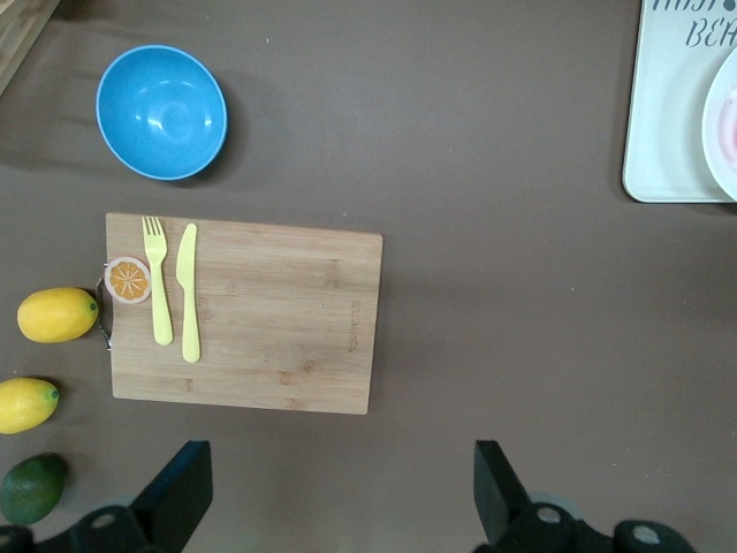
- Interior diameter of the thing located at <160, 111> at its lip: 123 mm
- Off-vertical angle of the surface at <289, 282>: 90 degrees
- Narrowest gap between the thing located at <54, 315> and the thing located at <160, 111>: 160 mm
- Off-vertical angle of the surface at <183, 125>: 89 degrees
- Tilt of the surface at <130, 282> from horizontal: 1 degree
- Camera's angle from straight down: 11 degrees
